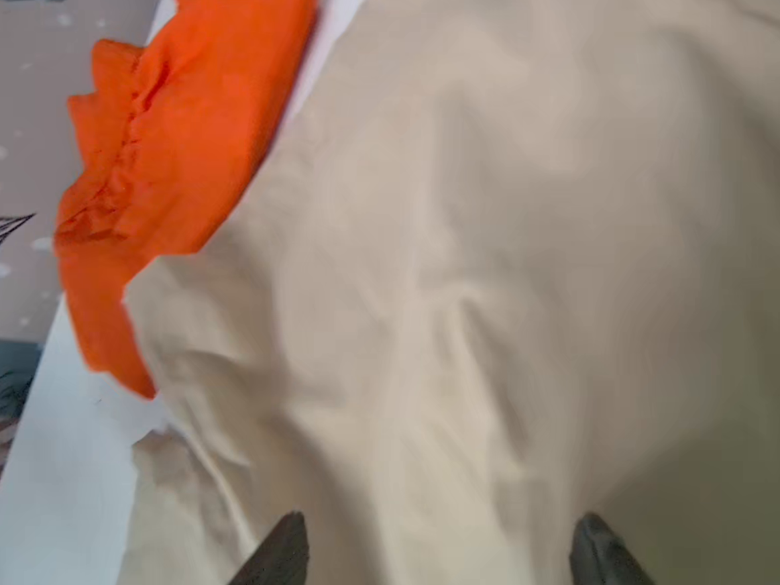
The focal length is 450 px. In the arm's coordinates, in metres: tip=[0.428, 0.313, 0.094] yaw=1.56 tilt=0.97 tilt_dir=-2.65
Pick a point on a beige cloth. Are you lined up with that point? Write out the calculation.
Beige cloth: at (646, 251)
Where the gripper would land if lowered vertically: (562, 502)
Offset right in the picture ≈ 0.038 m
Offset up in the picture ≈ 0.074 m
Picture right, in the arm's axes = (cos(yaw), sin(yaw)) = (cos(1.56), sin(1.56)) = (0.011, 1.000)
Picture up, in the arm's axes = (-sin(yaw), cos(yaw)) = (-1.000, 0.011)
Move = offset right × picture right + offset up × picture up = 0.038 × (0.011, 1.000) + 0.074 × (-1.000, 0.011) = (-0.074, 0.039) m
Goal = tip + move = (0.428, 0.313) + (-0.074, 0.039) = (0.354, 0.352) m
Length of the move = √((-0.074)² + 0.039²) = 0.084 m
Lined up (within 0.02 m)? 0.084 ≥ 0.02, so no
